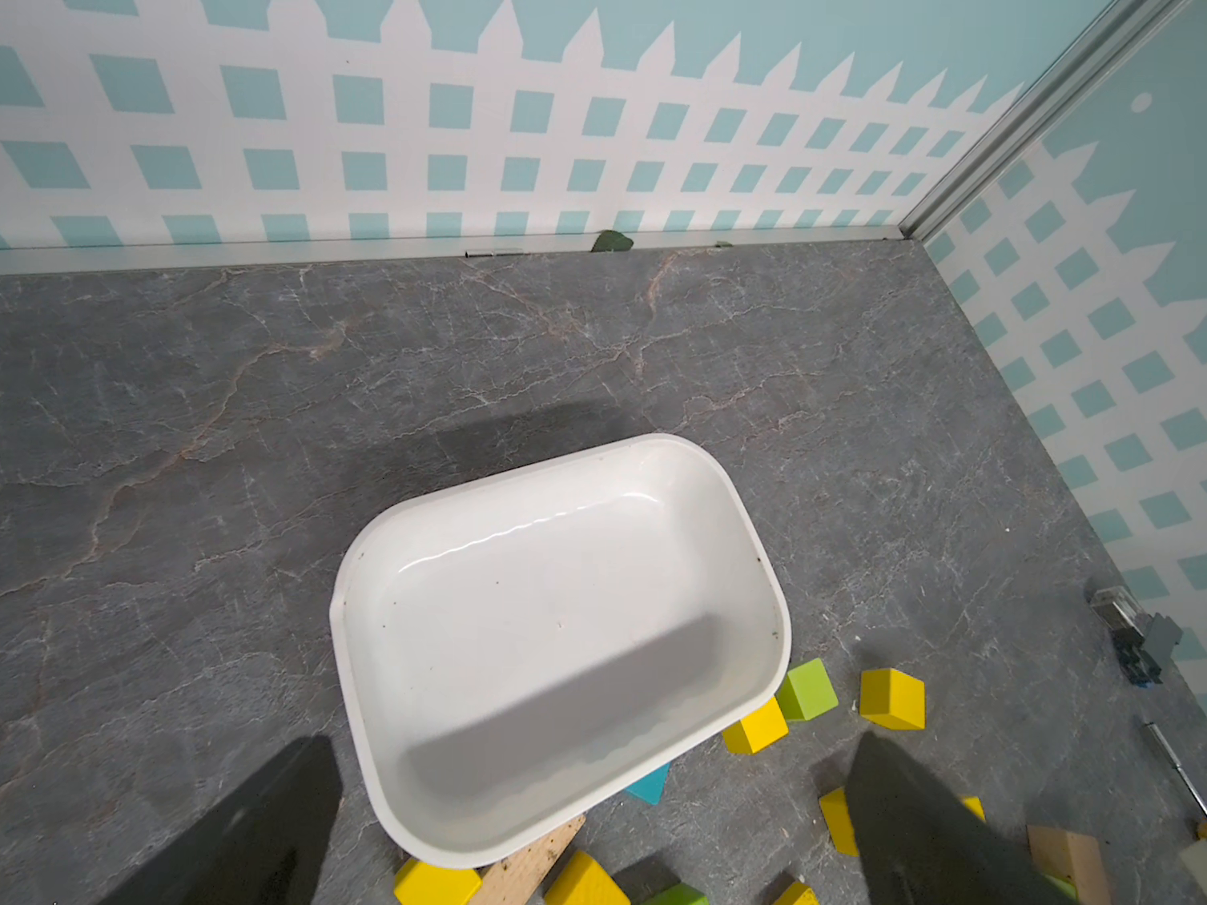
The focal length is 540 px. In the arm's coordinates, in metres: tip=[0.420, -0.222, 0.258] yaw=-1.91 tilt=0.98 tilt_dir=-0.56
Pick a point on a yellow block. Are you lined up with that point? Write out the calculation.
Yellow block: at (433, 892)
Where the gripper would land if lowered vertically: (454, 762)
Error right in the image ≈ -0.007 m
Error up in the image ≈ -0.051 m
Image right, in the arm's axes = (cos(yaw), sin(yaw)) = (cos(-1.91), sin(-1.91)) = (-0.333, -0.943)
Image up, in the arm's axes = (-sin(yaw), cos(yaw)) = (0.943, -0.333)
Move = error right × image right + error up × image up = -0.007 × (-0.333, -0.943) + (-0.051) × (0.943, -0.333) = (-0.046, 0.024) m
Goal = tip + move = (0.420, -0.222) + (-0.046, 0.024) = (0.374, -0.198) m
Length of the move = √((-0.046)² + 0.024²) = 0.052 m
Lined up (within 0.02 m)? 0.052 ≥ 0.02, so no
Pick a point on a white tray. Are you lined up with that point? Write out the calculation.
White tray: at (561, 612)
Where the gripper would land if lowered vertically: (454, 762)
Error right in the image ≈ 0.060 m
Error up in the image ≈ 0.080 m
Image right, in the arm's axes = (cos(yaw), sin(yaw)) = (cos(-1.91), sin(-1.91)) = (-0.333, -0.943)
Image up, in the arm's axes = (-sin(yaw), cos(yaw)) = (0.943, -0.333)
Move = error right × image right + error up × image up = 0.060 × (-0.333, -0.943) + 0.080 × (0.943, -0.333) = (0.055, -0.083) m
Goal = tip + move = (0.420, -0.222) + (0.055, -0.083) = (0.475, -0.305) m
Length of the move = √(0.055² + (-0.083)²) = 0.100 m
Lined up (within 0.02 m)? 0.100 ≥ 0.02, so no
